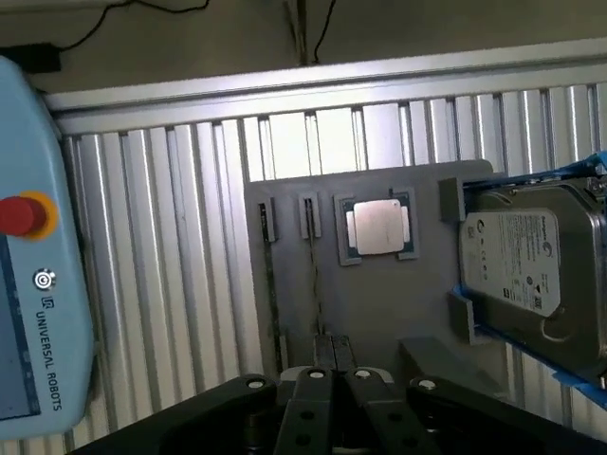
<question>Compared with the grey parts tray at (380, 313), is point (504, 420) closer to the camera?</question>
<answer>Yep.</answer>
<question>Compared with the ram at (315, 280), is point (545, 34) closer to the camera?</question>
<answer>Nope.</answer>
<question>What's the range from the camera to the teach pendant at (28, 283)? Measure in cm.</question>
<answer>The depth is 28.4 cm.</answer>
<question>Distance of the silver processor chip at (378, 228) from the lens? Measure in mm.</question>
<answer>Looks like 296 mm.</answer>
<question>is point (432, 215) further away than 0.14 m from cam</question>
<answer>Yep.</answer>
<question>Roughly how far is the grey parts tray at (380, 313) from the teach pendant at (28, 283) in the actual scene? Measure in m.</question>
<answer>Around 0.279 m, point to point.</answer>
